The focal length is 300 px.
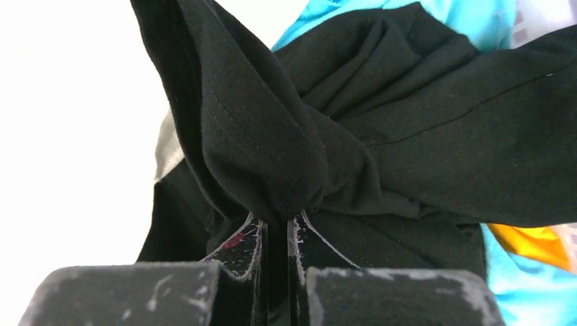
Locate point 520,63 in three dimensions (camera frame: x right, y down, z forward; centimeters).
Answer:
(12.7, -5.6, 16.0)

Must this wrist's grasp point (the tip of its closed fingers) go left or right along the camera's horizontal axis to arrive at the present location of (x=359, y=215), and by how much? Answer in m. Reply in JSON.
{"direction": "right", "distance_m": 0.044}

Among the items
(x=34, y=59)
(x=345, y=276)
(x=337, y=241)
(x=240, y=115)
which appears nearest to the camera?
(x=345, y=276)

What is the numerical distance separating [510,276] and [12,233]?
406 mm

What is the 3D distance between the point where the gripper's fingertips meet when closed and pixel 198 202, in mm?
90

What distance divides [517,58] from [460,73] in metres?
0.031

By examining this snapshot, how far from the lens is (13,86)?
0.896 feet

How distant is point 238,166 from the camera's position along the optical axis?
105mm

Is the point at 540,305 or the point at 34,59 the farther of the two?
the point at 34,59

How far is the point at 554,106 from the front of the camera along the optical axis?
0.155m

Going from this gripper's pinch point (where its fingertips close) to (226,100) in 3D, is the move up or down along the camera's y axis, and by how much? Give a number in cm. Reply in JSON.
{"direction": "up", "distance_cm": 4.2}

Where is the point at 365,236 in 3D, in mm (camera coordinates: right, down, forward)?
(43, 40, 164)

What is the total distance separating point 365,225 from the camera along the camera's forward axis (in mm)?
168

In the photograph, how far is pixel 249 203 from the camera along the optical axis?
10.8cm

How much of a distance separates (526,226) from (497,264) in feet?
0.105

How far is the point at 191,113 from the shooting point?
12.0cm

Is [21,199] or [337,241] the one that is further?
[21,199]

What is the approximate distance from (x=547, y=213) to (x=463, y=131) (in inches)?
2.51

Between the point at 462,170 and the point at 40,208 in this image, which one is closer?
the point at 462,170

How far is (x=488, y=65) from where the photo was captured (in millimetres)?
162

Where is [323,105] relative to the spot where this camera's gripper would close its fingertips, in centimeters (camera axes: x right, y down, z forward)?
(2.5, -5.6, 2.9)

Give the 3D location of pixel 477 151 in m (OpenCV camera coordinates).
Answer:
(0.105, -0.007, 0.162)

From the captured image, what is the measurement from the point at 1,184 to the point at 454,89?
1.255 feet

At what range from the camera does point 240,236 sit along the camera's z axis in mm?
95

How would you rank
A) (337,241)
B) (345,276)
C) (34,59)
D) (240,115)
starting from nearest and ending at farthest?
(345,276)
(240,115)
(337,241)
(34,59)

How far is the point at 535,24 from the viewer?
0.174 metres

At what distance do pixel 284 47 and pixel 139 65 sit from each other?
16.3 centimetres
